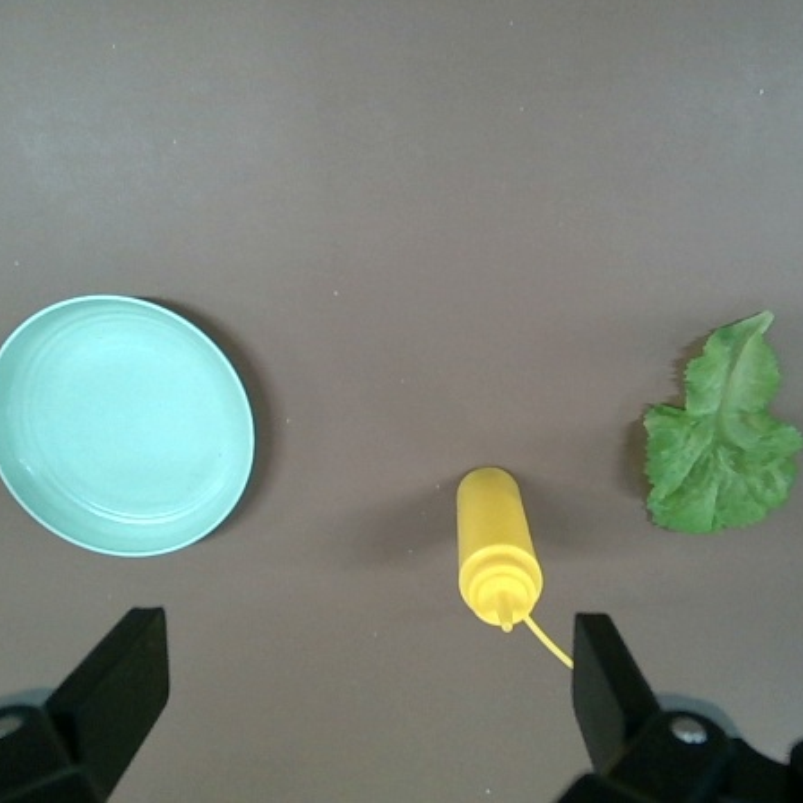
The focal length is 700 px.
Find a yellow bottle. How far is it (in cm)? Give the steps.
Pixel: (499, 570)
Edges: (460, 551), (533, 548)
Size in the image = √((533 − 460)² + (551 − 548)²) = 73 px
Physical size ≈ 4.2 cm
Distance from the camera = focal length × physical size / size in the image = 700 × 4.2 / 73 = 40.3 cm
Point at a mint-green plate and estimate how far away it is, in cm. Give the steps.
Pixel: (117, 413)
Edges: (119, 296), (119, 554)
Size in the image = 554 − 296 = 258 px
Physical size ≈ 19.8 cm
Distance from the camera = focal length × physical size / size in the image = 700 × 19.8 / 258 = 53.7 cm
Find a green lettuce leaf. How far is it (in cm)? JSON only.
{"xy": [717, 454], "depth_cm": 50.8}
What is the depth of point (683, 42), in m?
0.452
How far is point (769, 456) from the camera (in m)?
0.501
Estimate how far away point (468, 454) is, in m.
0.522
